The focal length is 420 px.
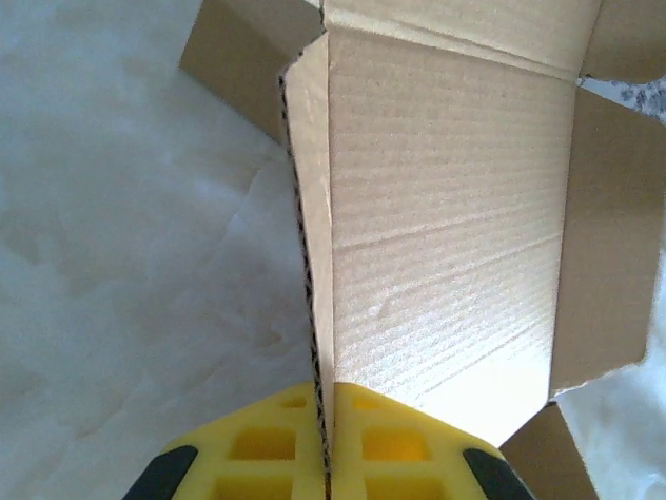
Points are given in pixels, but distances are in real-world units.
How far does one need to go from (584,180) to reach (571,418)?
0.21m

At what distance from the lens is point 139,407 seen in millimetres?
151

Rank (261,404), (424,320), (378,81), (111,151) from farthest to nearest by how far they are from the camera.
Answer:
(111,151), (424,320), (378,81), (261,404)

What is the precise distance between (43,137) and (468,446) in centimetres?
18.8

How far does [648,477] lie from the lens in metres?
0.33

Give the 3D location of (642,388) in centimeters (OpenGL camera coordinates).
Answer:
(28.5, -12.8, -38.1)

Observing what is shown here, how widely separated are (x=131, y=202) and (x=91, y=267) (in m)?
0.03

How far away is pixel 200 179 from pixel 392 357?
0.13 meters

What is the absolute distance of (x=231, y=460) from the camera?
6.0cm

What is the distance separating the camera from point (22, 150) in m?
0.16

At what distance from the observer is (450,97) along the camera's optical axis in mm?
125

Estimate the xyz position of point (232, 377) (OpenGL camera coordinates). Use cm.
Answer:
(-4.3, -5.4, -17.5)

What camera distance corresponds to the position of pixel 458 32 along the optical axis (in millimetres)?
122

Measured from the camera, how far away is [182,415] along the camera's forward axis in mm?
159

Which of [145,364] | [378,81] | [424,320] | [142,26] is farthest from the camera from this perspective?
[142,26]

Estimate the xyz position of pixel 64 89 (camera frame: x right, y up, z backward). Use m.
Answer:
(-0.117, 0.070, -0.177)

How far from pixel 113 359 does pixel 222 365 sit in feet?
0.14

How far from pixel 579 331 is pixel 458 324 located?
90 mm

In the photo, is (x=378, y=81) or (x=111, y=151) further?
(x=111, y=151)

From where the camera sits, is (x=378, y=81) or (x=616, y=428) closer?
(x=378, y=81)

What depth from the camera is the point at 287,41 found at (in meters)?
0.19

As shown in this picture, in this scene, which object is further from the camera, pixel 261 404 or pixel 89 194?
pixel 89 194

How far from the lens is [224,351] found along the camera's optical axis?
177 millimetres
